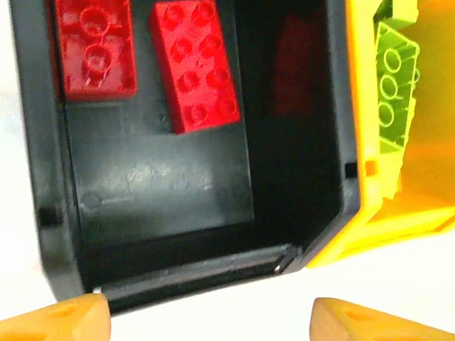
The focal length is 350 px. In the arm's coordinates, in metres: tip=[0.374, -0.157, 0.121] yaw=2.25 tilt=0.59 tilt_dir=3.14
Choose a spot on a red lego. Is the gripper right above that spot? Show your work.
Red lego: pixel (184, 25)
Spot straight below the gripper: (147, 258)
Gap right in the picture ≈ 0.020 m
Gap up in the picture ≈ 0.112 m
Picture right, in the arm's axes = (cos(yaw), sin(yaw)) = (cos(2.25), sin(2.25)) = (-0.628, 0.778)
Picture up, in the arm's axes = (-sin(yaw), cos(yaw)) = (-0.778, -0.628)
Move = gap right · picture right + gap up · picture up = 0.020 · (-0.628, 0.778) + 0.112 · (-0.778, -0.628) = (-0.100, -0.055) m
Target = tip + move = (0.374, -0.157) + (-0.100, -0.055) = (0.274, -0.212) m
Length of the move = √((-0.100)² + (-0.055)²) = 0.114 m
Lined up (within 0.02 m)? 0.114 ≥ 0.02, so no
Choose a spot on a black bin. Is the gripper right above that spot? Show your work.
Black bin: pixel (153, 215)
Spot straight below the gripper: (147, 258)
Gap right in the picture ≈ 0.010 m
Gap up in the picture ≈ 0.017 m
Picture right, in the arm's axes = (cos(yaw), sin(yaw)) = (cos(2.25), sin(2.25)) = (-0.628, 0.778)
Picture up, in the arm's axes = (-sin(yaw), cos(yaw)) = (-0.778, -0.628)
Move = gap right · picture right + gap up · picture up = 0.010 · (-0.628, 0.778) + 0.017 · (-0.778, -0.628) = (-0.020, -0.003) m
Target = tip + move = (0.374, -0.157) + (-0.020, -0.003) = (0.354, -0.160) m
Length of the move = √((-0.020)² + (-0.003)²) = 0.02022 m
Lined up (within 0.02 m)? 0.02022 ≥ 0.02, so no
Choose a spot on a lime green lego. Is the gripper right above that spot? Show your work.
Lime green lego: pixel (398, 11)
Spot straight below the gripper: (147, 258)
Gap right in the picture ≈ 0.146 m
Gap up in the picture ≈ 0.136 m
Picture right, in the arm's axes = (cos(yaw), sin(yaw)) = (cos(2.25), sin(2.25)) = (-0.628, 0.778)
Picture up, in the arm's axes = (-sin(yaw), cos(yaw)) = (-0.778, -0.628)
Move = gap right · picture right + gap up · picture up = 0.146 · (-0.628, 0.778) + 0.136 · (-0.778, -0.628) = (-0.197, 0.028) m
Target = tip + move = (0.374, -0.157) + (-0.197, 0.028) = (0.177, -0.129) m
Length of the move = √((-0.197)² + 0.028²) = 0.199 m
Lined up (within 0.02 m)? 0.199 ≥ 0.02, so no
